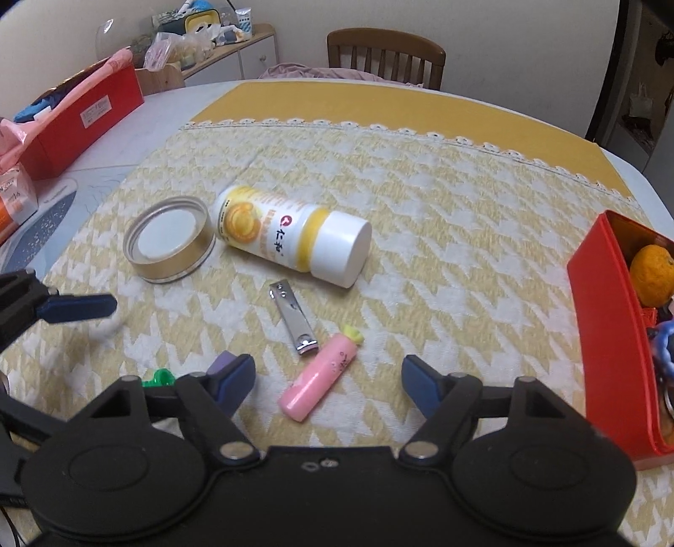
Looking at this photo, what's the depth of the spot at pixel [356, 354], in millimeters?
Maybe 182 mm.
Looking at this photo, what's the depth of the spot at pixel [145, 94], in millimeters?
Maybe 557 mm.
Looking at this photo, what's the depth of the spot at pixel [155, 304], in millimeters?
Maybe 207 mm.
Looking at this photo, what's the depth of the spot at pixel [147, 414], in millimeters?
Maybe 63 mm.
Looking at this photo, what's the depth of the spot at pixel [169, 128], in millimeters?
Maybe 400 mm.
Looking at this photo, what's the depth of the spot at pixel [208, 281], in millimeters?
Maybe 218 mm.
